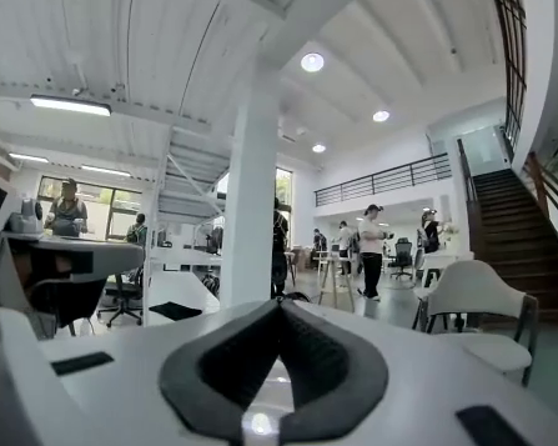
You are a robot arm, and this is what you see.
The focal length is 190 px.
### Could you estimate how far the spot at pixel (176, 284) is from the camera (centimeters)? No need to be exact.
The spot at pixel (176, 284) sits about 188 cm away.

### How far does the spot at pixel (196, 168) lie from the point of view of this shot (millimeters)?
It's roughly 1710 mm from the lens.

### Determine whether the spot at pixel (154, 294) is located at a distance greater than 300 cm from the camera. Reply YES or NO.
NO

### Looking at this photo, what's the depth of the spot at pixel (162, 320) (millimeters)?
About 1017 mm.

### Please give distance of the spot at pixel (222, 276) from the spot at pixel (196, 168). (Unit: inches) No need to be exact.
Roughly 46 in.

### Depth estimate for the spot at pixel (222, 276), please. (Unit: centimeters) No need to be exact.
Estimated at 109 cm.

